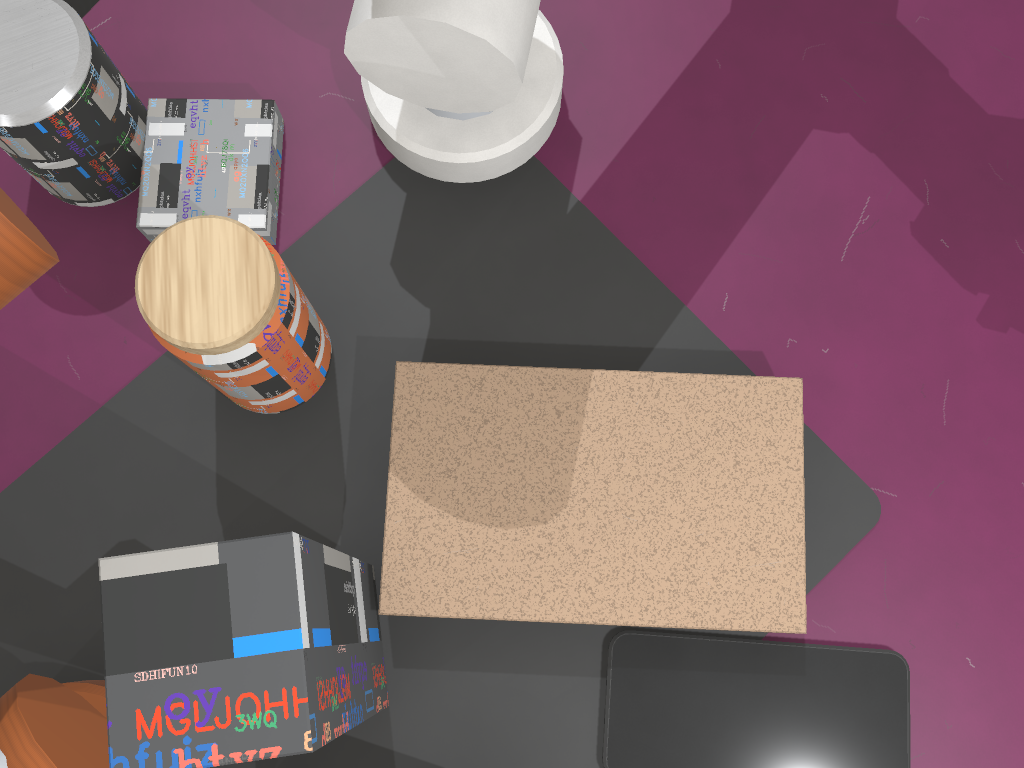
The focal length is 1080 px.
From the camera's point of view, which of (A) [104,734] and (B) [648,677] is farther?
(B) [648,677]

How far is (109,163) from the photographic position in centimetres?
58.3

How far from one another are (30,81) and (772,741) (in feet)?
1.609

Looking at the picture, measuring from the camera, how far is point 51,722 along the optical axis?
1.490ft

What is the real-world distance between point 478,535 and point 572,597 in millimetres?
56

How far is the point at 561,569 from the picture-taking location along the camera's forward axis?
535mm

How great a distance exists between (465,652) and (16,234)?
31.3cm

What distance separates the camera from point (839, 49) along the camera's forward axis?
64.2 centimetres

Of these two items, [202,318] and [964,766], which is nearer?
[202,318]

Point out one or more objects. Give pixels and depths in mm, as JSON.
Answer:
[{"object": "jar", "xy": [233, 313], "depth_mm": 462}]

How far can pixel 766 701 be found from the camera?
0.550m

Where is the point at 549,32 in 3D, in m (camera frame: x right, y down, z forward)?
(0.021, -0.197, 0.605)

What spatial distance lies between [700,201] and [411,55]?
7.89 inches

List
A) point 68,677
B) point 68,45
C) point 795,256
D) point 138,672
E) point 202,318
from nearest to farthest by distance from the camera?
point 138,672 < point 202,318 < point 68,45 < point 68,677 < point 795,256

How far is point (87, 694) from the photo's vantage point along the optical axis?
52.7 cm

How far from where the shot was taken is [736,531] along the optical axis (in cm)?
53.8

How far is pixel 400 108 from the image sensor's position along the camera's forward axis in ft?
1.952

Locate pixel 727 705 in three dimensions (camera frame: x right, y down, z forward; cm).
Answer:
(11.0, 16.4, 55.0)
